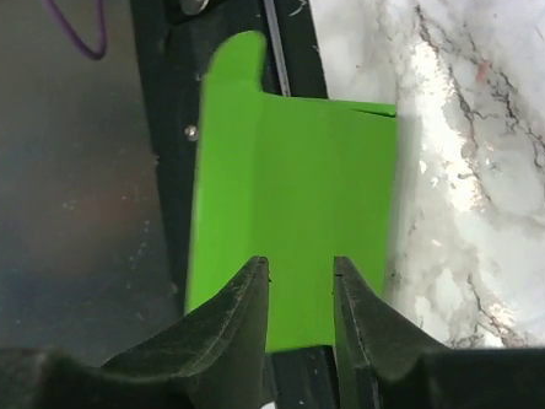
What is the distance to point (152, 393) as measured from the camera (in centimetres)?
5.5

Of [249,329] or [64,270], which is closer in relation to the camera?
[249,329]

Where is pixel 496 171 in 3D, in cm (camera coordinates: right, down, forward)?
(11.4, -1.7, 23.5)

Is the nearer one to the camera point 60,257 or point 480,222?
point 480,222

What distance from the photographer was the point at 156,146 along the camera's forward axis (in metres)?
0.390

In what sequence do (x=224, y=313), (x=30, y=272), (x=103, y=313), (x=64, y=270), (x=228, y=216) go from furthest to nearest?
(x=30, y=272)
(x=64, y=270)
(x=103, y=313)
(x=228, y=216)
(x=224, y=313)

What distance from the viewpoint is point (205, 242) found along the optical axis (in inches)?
8.21

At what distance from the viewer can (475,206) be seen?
0.792 feet

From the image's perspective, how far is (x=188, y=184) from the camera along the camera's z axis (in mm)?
367

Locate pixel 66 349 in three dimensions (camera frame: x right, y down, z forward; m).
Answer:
(-0.190, 0.135, 0.466)

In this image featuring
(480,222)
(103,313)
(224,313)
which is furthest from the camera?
(103,313)

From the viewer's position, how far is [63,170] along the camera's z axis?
47.2cm

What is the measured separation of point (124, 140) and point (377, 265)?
0.254m

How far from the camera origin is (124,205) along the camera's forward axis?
16.29 inches

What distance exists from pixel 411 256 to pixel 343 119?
0.286ft

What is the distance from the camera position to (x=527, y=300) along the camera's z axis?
225 mm

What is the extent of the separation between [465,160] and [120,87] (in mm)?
297

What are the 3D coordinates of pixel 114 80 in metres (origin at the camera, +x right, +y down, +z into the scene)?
(-0.134, -0.106, 0.425)

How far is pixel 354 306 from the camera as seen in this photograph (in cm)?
10.0

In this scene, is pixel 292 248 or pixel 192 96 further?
pixel 192 96

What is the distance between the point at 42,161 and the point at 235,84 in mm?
369

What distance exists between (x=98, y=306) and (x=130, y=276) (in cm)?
5.3

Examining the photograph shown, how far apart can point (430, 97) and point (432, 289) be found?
105 millimetres
